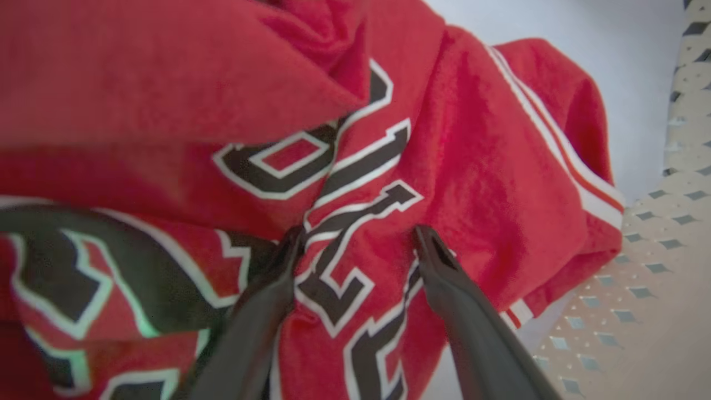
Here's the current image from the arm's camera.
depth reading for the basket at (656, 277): 9.8 centimeters
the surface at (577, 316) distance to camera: 11.4 centimeters
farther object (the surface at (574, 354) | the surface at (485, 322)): The surface at (574, 354)
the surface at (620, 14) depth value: 12.3 centimeters
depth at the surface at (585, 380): 9.8 centimeters
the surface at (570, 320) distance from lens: 11.6 centimeters
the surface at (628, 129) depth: 13.3 centimeters
